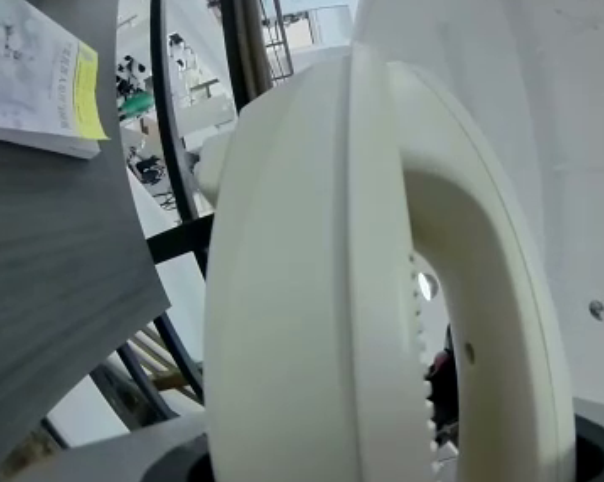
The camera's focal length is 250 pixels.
Prompt: Does the gap between the lens and pixel (x=336, y=42) exceed 2.6 meters?
1: No
2: Yes
Response: 2

Prompt: In this picture, how far from the camera is pixel (x=571, y=73)?
1: 1.44 meters
2: 0.68 meters
Response: 1

Prompt: In this image, which is closer: pixel (x=427, y=277) or pixel (x=189, y=245)?
1: pixel (x=427, y=277)
2: pixel (x=189, y=245)
Response: 2

Prompt: How far from pixel (x=554, y=90) is pixel (x=189, y=245)?
1: 1.63 meters
2: 0.75 meters
3: 3.57 meters
4: 0.34 meters
Response: 3

Prompt: Can you tell me whether pixel (x=554, y=90) or pixel (x=505, y=81) is closer to the camera?
1: pixel (x=505, y=81)
2: pixel (x=554, y=90)
Response: 2

Prompt: Please tell me the depth of pixel (x=515, y=88) as seen from the camera.
1: 0.23 meters
2: 1.08 meters
3: 2.33 meters
4: 0.50 meters
Response: 3

Prompt: How far is pixel (x=515, y=88) from pixel (x=571, y=73)?
1: 0.91 meters
2: 0.42 meters
Response: 1

Prompt: How far would I have to move to get from pixel (x=505, y=81) to pixel (x=336, y=42) in a straight line?
1: 5.39 meters
2: 8.41 meters
3: 3.45 meters
Response: 3

